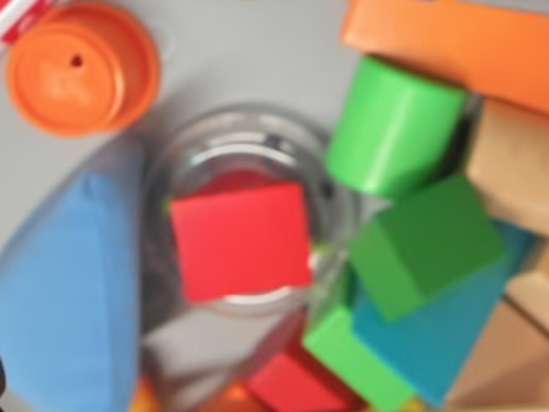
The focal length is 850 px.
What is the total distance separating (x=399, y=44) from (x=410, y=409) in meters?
0.141

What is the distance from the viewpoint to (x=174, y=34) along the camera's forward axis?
0.332m

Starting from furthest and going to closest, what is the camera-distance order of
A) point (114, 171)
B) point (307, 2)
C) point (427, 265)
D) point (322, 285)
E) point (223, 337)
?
1. point (223, 337)
2. point (322, 285)
3. point (307, 2)
4. point (114, 171)
5. point (427, 265)

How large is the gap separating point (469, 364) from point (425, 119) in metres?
0.102

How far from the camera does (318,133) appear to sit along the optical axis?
33.7 centimetres

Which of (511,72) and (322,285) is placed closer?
(511,72)

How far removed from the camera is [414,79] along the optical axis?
286 millimetres

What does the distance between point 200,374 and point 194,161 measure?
9.8 centimetres

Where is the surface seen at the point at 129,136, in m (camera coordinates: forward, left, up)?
(0.343, 0.056, 0.028)

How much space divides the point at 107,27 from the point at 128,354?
4.60 inches

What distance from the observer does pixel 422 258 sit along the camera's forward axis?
0.278 metres

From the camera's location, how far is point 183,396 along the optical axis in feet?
1.265

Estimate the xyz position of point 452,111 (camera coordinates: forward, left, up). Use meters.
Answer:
(0.293, -0.062, 0.033)

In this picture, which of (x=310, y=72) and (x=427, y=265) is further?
(x=310, y=72)

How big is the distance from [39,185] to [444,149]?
16.6 centimetres

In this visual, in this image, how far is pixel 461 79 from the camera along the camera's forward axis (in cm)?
29.7

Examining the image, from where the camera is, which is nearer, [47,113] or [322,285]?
[47,113]

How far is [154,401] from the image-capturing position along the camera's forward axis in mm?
373

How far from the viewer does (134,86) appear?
32.2cm

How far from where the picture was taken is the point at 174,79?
1.110ft

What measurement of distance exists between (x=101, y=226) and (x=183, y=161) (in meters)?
0.063

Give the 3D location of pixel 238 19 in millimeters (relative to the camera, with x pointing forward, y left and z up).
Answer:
(327, 14, 72)

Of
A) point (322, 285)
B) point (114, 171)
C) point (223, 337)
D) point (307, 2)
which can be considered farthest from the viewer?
point (223, 337)
